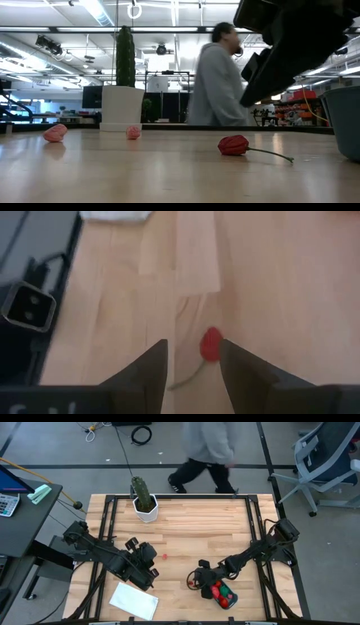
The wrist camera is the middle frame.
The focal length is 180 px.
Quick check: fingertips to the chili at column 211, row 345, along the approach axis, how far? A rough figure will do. 4 centimeters or so.
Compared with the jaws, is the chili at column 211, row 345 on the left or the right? Right, I think.
